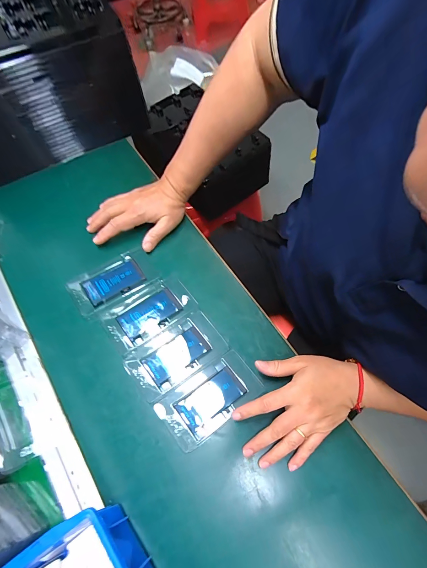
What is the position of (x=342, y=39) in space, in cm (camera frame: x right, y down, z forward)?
(9.2, -16.1, 22.4)

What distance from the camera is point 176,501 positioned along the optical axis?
0.898 feet

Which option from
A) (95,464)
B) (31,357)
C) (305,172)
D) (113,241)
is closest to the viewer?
(95,464)

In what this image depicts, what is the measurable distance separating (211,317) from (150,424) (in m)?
0.165

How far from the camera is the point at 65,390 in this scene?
36.5cm

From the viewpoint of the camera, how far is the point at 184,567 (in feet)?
0.804

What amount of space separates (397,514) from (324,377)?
0.574 ft

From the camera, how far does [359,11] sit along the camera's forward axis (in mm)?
208

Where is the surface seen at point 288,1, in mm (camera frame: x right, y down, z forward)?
(71, -240, 302)

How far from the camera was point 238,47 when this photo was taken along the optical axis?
39.1cm

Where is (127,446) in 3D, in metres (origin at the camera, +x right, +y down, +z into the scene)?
(-0.105, 0.205, 0.316)

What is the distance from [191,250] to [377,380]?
33.1 cm

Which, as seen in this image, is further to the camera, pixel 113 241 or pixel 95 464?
pixel 113 241

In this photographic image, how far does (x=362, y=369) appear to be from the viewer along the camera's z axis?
0.998 feet

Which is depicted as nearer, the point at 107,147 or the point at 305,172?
the point at 107,147

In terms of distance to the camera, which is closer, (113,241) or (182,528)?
(182,528)

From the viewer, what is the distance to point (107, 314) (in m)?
0.417

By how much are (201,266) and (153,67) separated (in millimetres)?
894

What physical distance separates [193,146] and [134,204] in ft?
0.405

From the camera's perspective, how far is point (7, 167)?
0.578 meters

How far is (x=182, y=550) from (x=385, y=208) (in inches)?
15.29

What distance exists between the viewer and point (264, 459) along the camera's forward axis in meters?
0.281

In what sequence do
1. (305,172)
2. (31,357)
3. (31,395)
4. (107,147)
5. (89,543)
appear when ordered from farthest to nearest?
(305,172) > (107,147) > (31,357) > (31,395) > (89,543)
